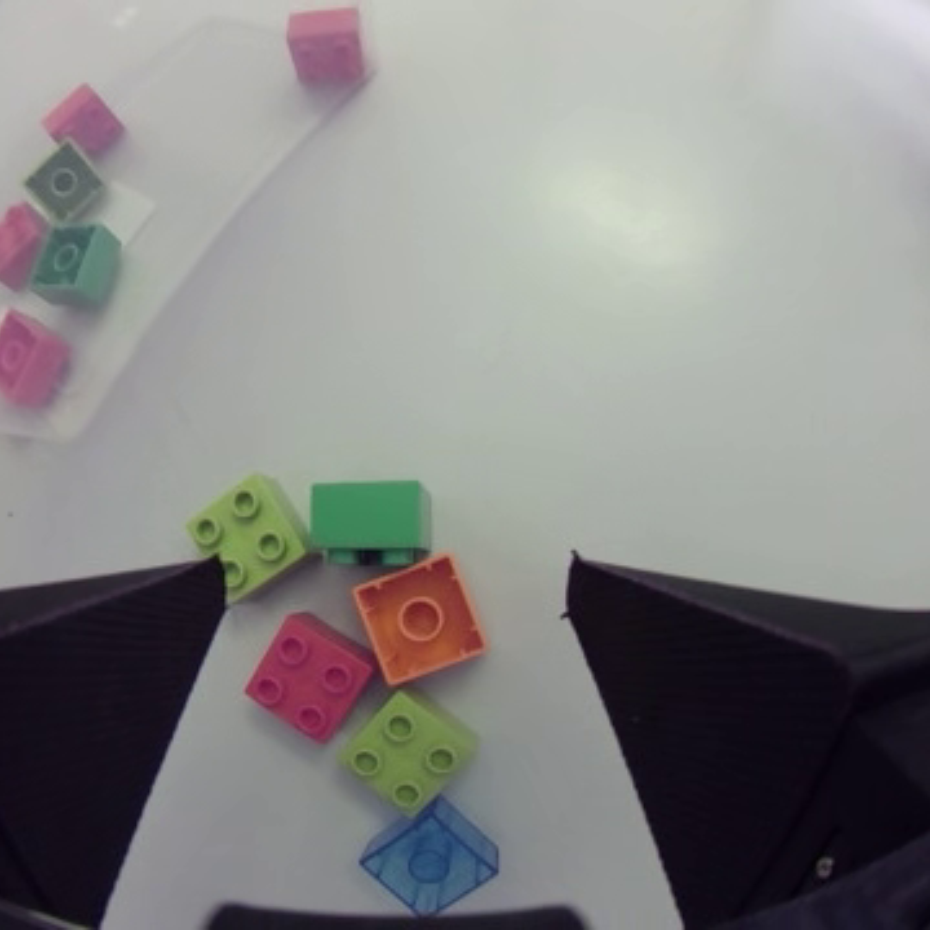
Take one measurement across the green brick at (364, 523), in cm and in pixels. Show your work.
Physical span ≈ 3.4 cm
Endpoints: (311, 523), (430, 523)
Apparent span = 430 − 311 = 119 px
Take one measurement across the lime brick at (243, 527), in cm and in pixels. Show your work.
Physical span ≈ 3.2 cm
Endpoints: (223, 494), (275, 578)
Apparent span = √((275 − 223)² + (578 − 494)²) = 99 px
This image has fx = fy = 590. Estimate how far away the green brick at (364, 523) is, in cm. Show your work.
Depth = focal length × physical span ÷ apparent span = 590 × 3.4 ÷ 119 = 16.9 cm
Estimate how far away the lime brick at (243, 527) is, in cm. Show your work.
Depth = focal length × physical span ÷ apparent span = 590 × 3.2 ÷ 99 = 19.1 cm
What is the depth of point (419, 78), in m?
0.23
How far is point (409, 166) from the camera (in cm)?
22.3
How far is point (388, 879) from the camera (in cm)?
14.2
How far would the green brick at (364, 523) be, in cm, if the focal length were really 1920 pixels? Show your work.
Depth = focal length × physical span ÷ apparent span = 1920 × 3.4 ÷ 119 = 54.9 cm
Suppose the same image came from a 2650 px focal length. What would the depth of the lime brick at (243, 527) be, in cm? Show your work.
Depth = focal length × physical span ÷ apparent span = 2650 × 3.2 ÷ 99 = 85.7 cm
